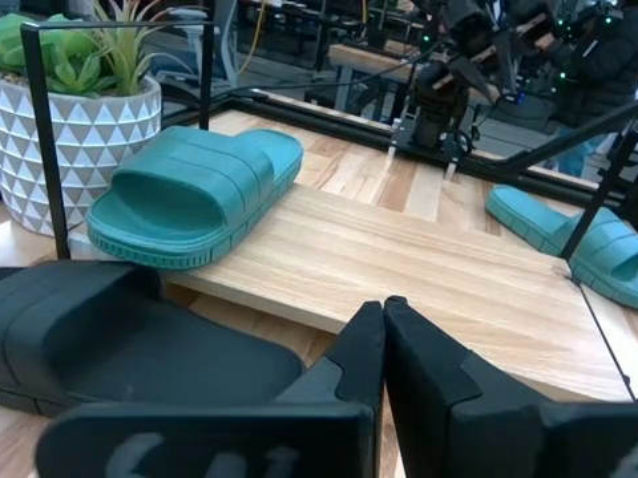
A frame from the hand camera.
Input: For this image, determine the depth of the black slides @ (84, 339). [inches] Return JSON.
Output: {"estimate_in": 9.5}
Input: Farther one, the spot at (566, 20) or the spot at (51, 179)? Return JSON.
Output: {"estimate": "spot at (566, 20)"}
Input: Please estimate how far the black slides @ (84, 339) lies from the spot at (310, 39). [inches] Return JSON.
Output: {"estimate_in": 142.3}
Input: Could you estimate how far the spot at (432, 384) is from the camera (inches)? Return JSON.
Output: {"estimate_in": 2.6}
